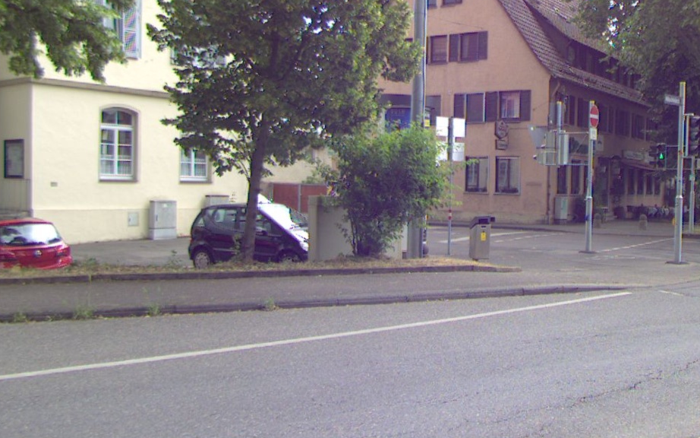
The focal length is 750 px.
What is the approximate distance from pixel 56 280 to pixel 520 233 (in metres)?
18.4

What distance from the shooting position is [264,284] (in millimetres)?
10228

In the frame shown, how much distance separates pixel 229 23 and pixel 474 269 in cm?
548

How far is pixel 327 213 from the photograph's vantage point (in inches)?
586

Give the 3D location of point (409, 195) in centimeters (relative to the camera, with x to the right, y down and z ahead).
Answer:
(105, -41, 1293)

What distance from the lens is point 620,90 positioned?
3973 centimetres

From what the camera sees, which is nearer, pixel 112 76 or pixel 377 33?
pixel 377 33

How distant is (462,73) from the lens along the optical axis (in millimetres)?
35218

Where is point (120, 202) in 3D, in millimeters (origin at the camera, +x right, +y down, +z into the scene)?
(-7065, -507, 24390)

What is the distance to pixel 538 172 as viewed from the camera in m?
32.9

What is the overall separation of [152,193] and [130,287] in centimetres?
1579

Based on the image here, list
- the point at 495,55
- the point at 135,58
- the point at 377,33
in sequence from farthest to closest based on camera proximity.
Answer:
the point at 495,55 > the point at 135,58 > the point at 377,33

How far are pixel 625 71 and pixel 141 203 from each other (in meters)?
31.2

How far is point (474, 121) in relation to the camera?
34864 mm

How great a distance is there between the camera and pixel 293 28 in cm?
1231

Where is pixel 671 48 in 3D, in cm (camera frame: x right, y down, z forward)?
(1476, -752, 3265)

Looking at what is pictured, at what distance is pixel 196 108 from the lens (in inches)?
484

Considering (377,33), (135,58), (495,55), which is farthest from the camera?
(495,55)

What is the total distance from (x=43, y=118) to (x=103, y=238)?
3.68m

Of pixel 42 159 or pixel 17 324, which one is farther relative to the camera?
pixel 42 159

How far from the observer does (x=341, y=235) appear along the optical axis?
15.1m

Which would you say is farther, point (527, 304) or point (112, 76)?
point (112, 76)

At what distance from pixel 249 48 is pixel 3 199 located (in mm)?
15231
